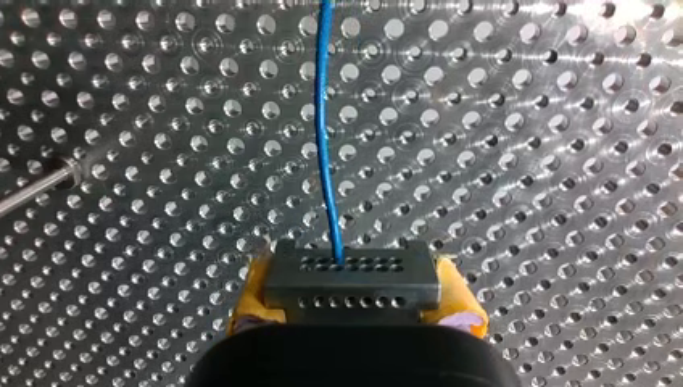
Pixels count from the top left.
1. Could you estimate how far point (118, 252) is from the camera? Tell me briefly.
Roughly 296 mm from the viewpoint.
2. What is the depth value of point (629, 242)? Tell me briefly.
Approximately 253 mm.
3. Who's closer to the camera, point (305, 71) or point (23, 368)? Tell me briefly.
Point (305, 71) is closest.
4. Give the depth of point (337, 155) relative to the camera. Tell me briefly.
252 mm, roughly.
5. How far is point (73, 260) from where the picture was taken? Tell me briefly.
It's 303 mm away.
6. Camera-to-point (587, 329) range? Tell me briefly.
280 mm.
